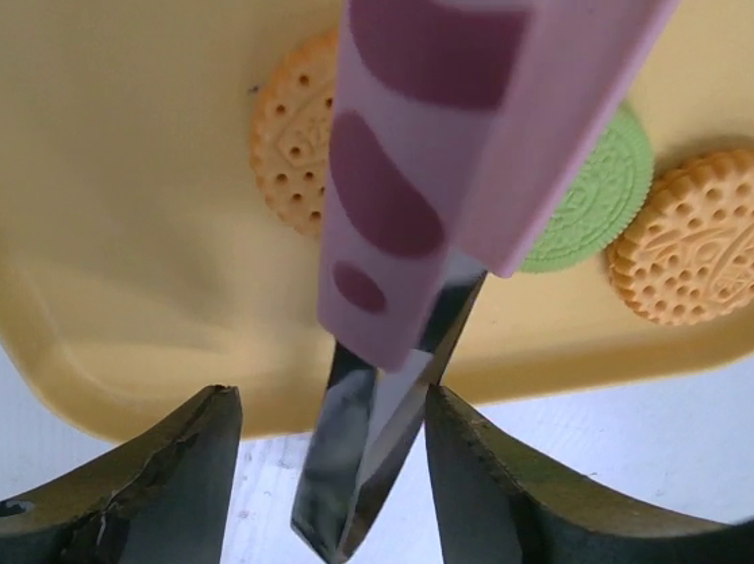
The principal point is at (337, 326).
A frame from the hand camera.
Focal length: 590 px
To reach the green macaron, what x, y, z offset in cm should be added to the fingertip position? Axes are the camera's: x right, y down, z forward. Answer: [6.5, -4.9, -1.1]
